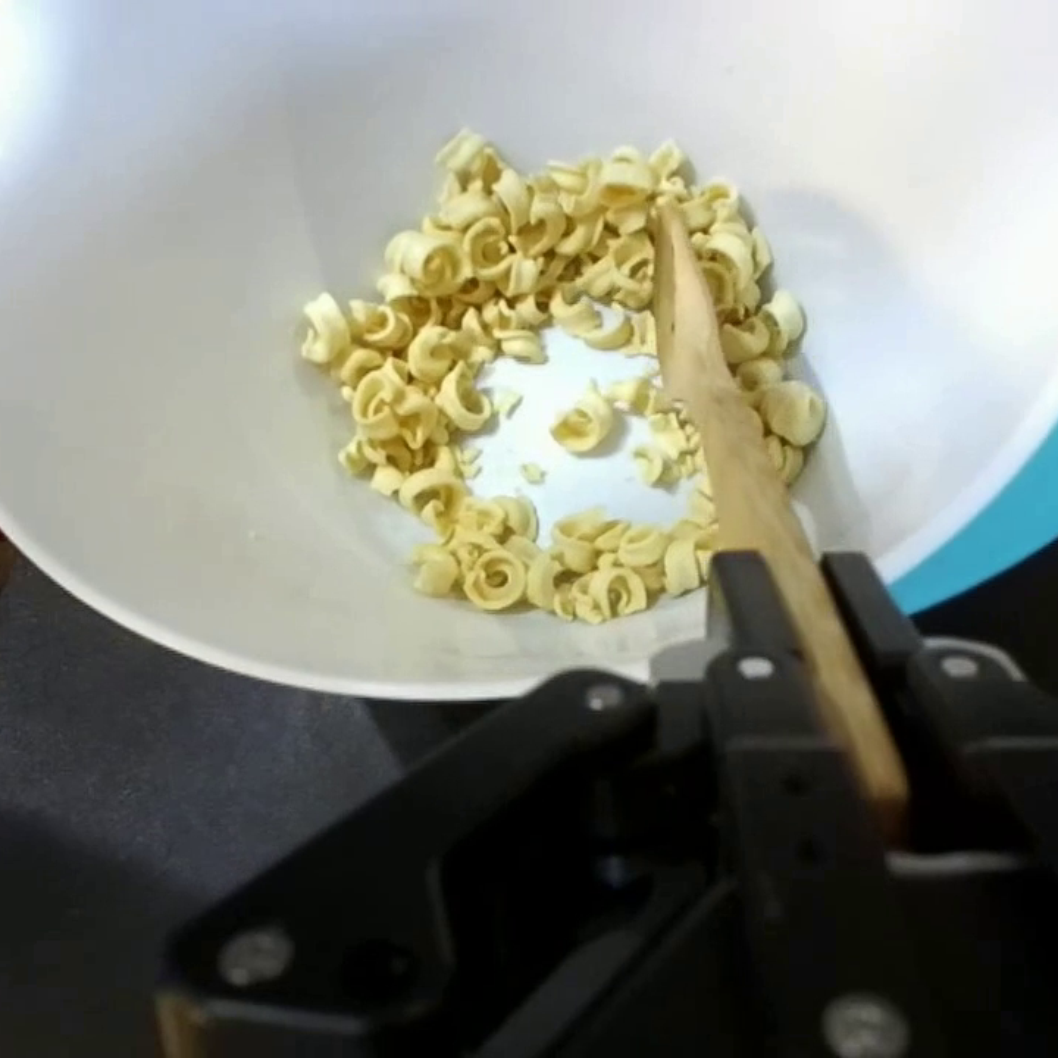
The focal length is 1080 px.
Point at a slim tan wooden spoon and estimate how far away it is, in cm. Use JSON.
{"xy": [760, 526], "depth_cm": 17.6}
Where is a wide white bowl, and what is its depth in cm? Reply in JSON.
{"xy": [166, 174], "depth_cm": 33.2}
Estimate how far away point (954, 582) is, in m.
0.20
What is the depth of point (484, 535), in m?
0.37
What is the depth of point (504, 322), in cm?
39.7
